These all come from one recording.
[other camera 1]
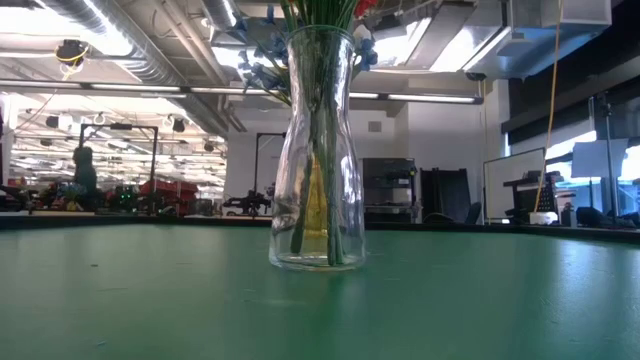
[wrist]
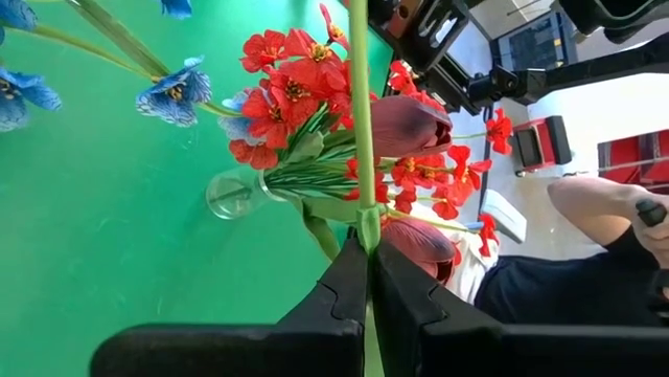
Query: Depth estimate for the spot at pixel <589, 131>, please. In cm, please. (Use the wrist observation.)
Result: roughly 349 cm
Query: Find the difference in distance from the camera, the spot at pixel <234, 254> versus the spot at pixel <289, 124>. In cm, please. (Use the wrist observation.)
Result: roughly 24 cm
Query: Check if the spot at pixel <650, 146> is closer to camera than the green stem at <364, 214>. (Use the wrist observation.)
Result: no
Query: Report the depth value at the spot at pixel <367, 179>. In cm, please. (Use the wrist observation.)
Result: roughly 10 cm
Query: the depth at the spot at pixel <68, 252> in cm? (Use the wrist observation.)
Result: roughly 34 cm
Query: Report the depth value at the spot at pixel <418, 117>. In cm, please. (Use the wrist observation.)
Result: roughly 17 cm
